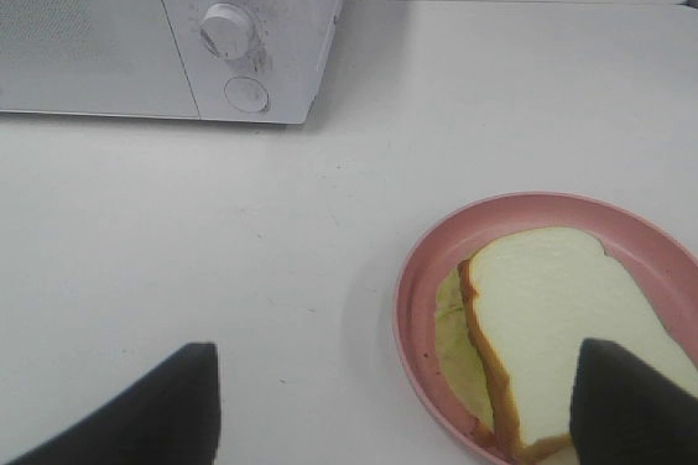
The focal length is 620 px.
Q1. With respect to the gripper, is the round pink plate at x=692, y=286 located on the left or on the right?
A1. right

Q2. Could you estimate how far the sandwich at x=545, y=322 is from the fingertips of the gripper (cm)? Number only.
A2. 25

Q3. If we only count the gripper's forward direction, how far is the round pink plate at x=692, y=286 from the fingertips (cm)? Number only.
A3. 26

